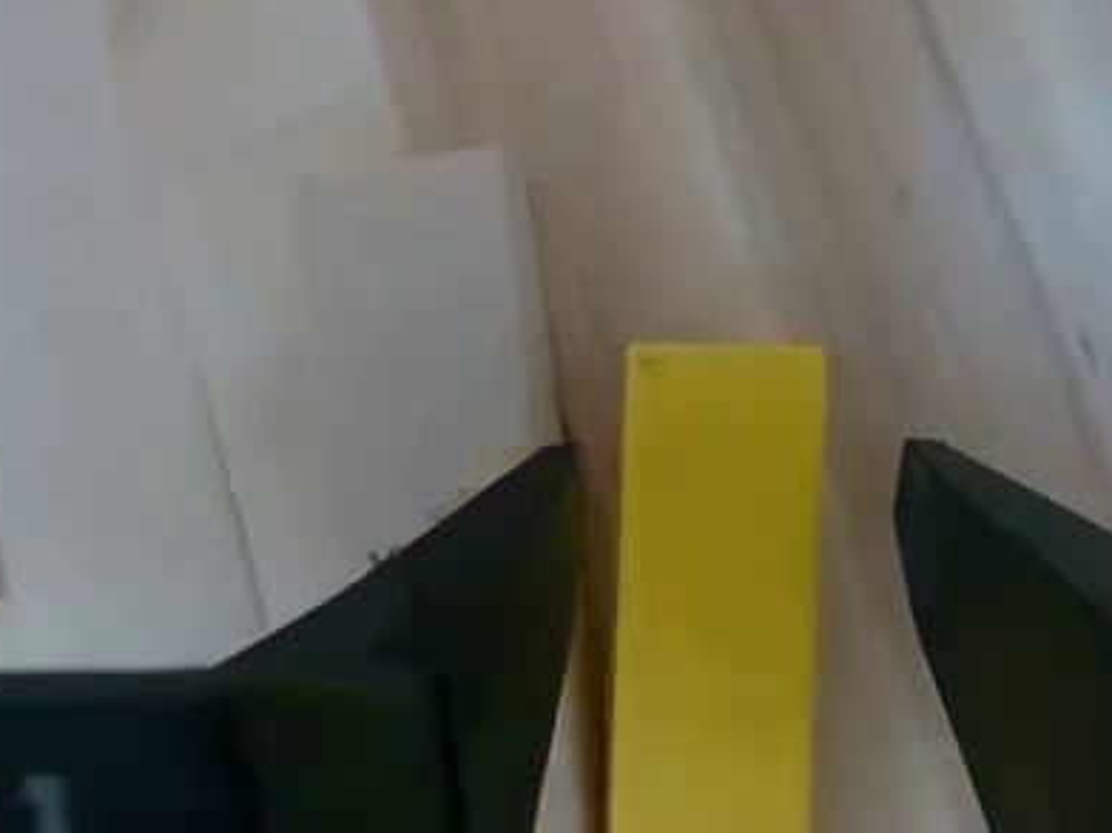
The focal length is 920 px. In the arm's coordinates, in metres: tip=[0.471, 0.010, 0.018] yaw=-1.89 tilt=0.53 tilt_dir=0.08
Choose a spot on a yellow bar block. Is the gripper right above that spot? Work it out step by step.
Yellow bar block: at (723, 578)
Where the gripper would land: (741, 481)
Error right in the picture ≈ -0.002 m
Error up in the picture ≈ -0.012 m
Picture right, in the arm's axes = (cos(yaw), sin(yaw)) = (cos(-1.89), sin(-1.89)) = (-0.314, -0.949)
Picture up, in the arm's axes = (-sin(yaw), cos(yaw)) = (0.949, -0.314)
Move = error right * picture right + error up * picture up = -0.002 * (-0.314, -0.949) + (-0.012) * (0.949, -0.314) = (-0.011, 0.006) m
New position = tip + move = (0.471, 0.010) + (-0.011, 0.006) = (0.460, 0.016) m
Length of the move = sqrt((-0.011)^2 + 0.006^2) = 0.013 m
Lined up (within 0.02 m)? 0.013 < 0.02, so yes
